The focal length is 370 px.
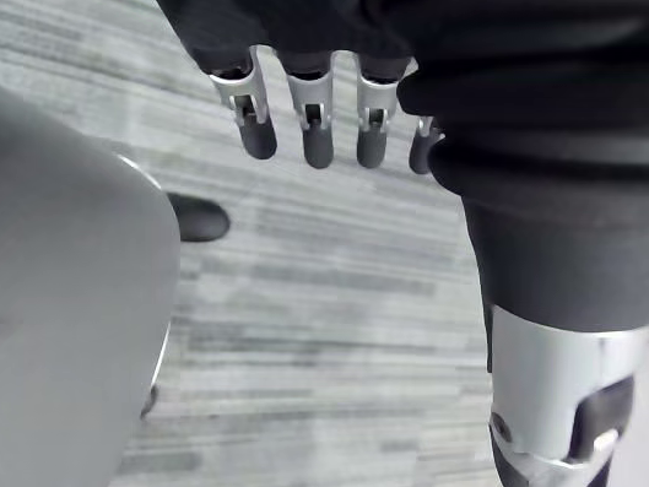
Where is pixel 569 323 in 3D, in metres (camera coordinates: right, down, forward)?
(0.045, 0.014, 0.065)

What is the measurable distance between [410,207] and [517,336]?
0.726 metres

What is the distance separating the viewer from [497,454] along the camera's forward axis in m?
0.099

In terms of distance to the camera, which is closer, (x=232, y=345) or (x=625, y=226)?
(x=625, y=226)

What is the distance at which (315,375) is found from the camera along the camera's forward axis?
737mm

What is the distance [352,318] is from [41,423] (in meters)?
0.648

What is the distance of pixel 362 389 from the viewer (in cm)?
77.4

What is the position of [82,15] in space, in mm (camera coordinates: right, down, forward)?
(-357, -339, 568)

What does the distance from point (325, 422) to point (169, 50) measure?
0.729 meters

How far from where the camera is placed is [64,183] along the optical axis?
14.4cm

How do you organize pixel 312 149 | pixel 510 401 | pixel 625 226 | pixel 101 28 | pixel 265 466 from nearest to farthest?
pixel 625 226
pixel 510 401
pixel 312 149
pixel 101 28
pixel 265 466

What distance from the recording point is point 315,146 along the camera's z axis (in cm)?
18.8

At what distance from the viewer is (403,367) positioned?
80.3cm

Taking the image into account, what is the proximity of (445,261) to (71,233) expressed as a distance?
773 millimetres

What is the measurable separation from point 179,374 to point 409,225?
51.7 centimetres

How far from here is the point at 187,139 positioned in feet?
2.083

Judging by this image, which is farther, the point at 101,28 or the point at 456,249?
the point at 456,249

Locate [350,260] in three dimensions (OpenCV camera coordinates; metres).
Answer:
(0.054, 0.035, 0.742)

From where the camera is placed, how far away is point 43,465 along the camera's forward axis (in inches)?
5.29

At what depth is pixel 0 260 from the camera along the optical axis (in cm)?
11.7

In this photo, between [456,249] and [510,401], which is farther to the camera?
[456,249]

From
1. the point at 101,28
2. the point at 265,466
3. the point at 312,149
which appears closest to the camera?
the point at 312,149

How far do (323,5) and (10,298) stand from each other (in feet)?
0.403
